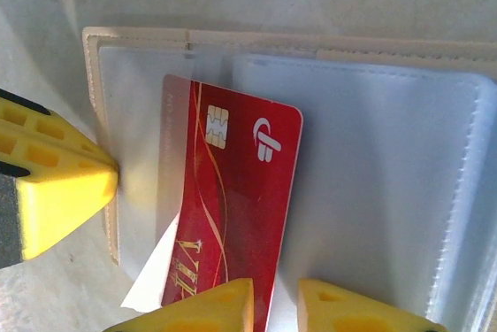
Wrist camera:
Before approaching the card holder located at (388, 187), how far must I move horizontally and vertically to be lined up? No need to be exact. right 2 centimeters / up 4 centimeters
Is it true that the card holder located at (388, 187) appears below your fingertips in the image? no
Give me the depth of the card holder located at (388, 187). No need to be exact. 7 centimeters
